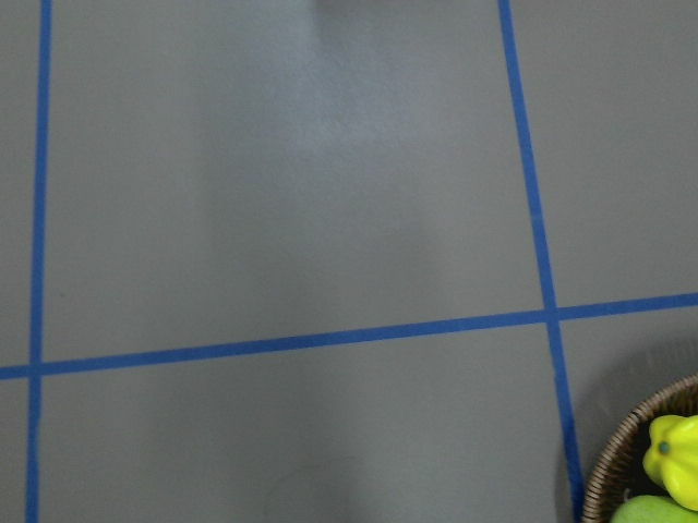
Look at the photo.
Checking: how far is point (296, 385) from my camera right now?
~385 millimeters
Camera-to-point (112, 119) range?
~422 millimeters
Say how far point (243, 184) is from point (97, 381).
~191 millimeters
